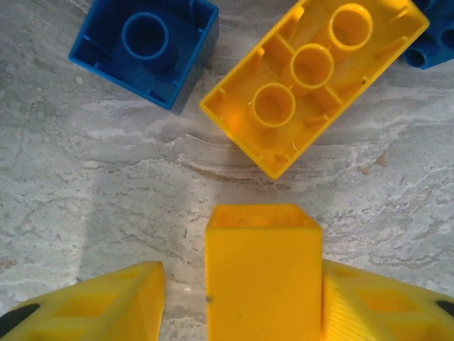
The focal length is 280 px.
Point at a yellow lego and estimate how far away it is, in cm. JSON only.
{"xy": [330, 47], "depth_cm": 8.4}
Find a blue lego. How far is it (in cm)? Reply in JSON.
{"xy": [150, 46], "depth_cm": 9.1}
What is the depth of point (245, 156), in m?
0.10
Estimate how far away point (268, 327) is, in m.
0.07
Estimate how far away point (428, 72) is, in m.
0.10
